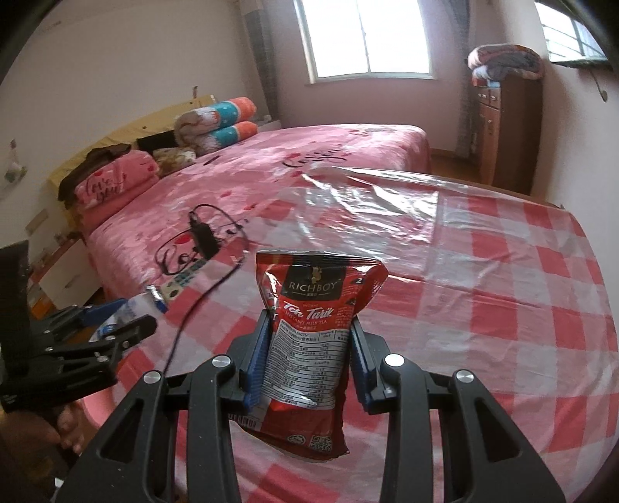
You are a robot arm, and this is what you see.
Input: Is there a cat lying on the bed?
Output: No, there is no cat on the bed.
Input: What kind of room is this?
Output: A bedroom
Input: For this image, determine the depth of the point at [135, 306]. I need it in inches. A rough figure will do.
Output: 6 inches
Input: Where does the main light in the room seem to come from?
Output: Daylight from the windows
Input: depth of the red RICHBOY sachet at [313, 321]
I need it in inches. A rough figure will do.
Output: 4 inches
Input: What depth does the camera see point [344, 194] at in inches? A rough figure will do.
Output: 16 inches
